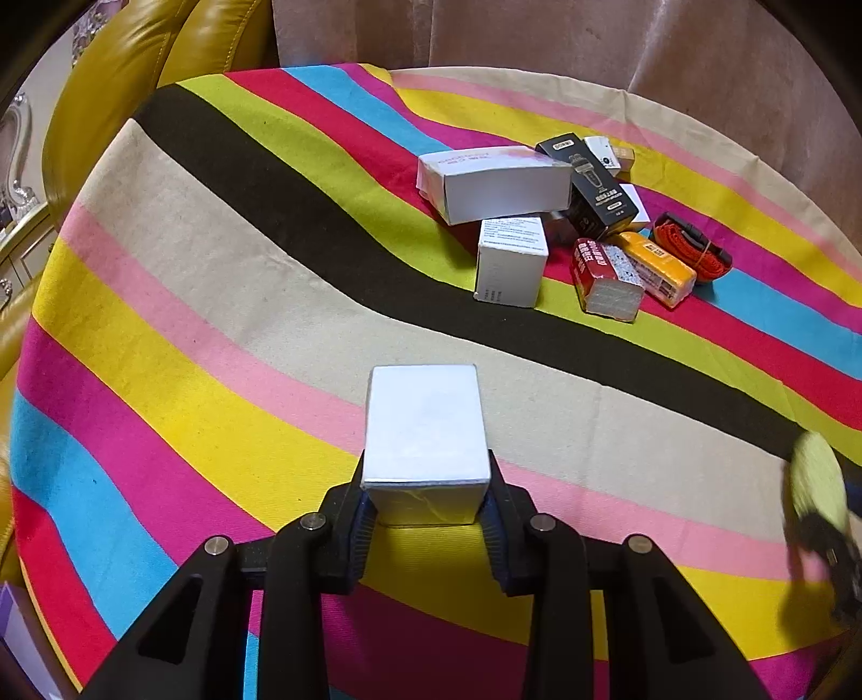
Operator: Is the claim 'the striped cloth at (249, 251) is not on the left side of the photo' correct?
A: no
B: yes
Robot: A
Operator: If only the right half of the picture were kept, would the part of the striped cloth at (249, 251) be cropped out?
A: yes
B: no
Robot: A
